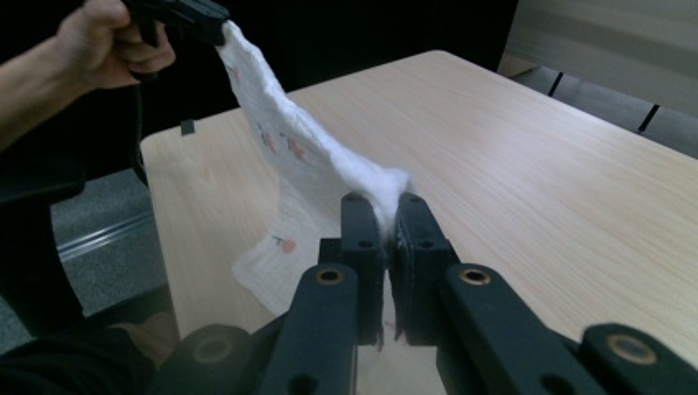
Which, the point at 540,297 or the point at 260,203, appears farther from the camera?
the point at 260,203

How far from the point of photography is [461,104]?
1.880 feet

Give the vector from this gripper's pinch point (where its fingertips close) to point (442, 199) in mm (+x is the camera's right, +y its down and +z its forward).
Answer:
(98, -3, 297)

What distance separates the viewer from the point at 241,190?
17.70 inches

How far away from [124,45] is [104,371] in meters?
0.314

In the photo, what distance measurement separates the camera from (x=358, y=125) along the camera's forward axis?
0.543 m

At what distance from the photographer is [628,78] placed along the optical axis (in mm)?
1344

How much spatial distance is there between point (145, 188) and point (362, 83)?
128.3 centimetres

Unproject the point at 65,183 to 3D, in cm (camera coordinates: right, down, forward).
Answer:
(-32.5, -1.5, 40.7)

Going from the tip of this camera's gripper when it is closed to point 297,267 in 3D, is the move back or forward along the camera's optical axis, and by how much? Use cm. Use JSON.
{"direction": "forward", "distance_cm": 22.9}

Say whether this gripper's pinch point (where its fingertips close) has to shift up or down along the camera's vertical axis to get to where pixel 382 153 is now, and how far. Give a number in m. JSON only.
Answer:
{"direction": "up", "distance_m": 0.065}

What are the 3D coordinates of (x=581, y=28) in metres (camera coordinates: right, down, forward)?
(0.914, -0.659, 1.388)

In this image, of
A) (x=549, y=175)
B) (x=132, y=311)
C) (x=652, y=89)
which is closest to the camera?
(x=549, y=175)

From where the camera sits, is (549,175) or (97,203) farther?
(97,203)

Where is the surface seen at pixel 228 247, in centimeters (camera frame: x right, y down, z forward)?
(-12.8, 5.4, 37.9)

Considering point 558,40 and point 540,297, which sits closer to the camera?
point 540,297

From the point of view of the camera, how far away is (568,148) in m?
0.466

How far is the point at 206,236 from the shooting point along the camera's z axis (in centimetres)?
39.4

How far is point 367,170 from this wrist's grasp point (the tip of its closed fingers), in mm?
16

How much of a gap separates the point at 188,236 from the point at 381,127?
30.4cm

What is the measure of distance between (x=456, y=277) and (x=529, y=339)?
0.061 ft

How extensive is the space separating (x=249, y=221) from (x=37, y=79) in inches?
10.11

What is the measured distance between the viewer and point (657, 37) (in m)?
1.220

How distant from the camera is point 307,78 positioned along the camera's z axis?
1.112 m

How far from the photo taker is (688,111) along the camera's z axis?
4.084ft

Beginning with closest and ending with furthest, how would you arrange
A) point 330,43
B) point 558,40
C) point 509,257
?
point 509,257 → point 330,43 → point 558,40

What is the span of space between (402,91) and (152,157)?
1.351 feet
